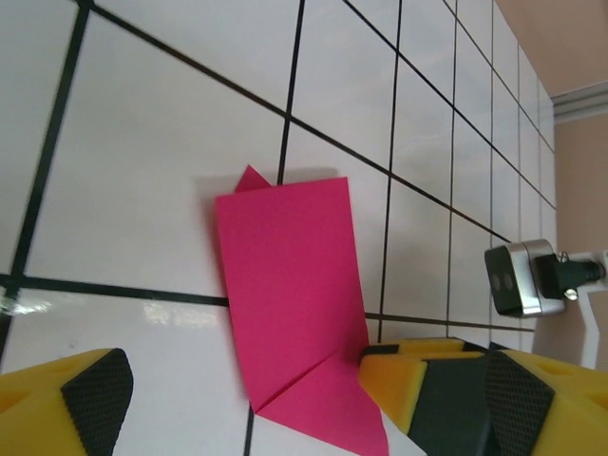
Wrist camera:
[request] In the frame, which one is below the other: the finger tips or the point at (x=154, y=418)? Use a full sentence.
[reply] The point at (x=154, y=418) appears below the finger tips in the frame.
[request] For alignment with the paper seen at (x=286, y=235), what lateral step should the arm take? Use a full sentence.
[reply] To be in line with the paper seen at (x=286, y=235), the fingertips should slide 1.0 centimetres left.
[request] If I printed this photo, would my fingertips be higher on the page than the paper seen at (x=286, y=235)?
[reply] No.
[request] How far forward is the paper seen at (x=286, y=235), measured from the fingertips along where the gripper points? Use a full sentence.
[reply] Measured along the approach axis, the fingertips are short of the paper seen at (x=286, y=235) by 10.2 centimetres.
